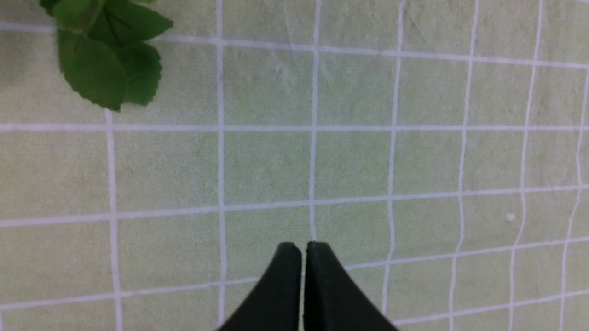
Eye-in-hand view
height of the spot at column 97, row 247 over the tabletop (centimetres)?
It's 0.0 centimetres up.
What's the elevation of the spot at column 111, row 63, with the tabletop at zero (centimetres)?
Its height is 4.3 centimetres.
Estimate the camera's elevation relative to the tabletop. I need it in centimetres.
The camera is at 19.9 centimetres.
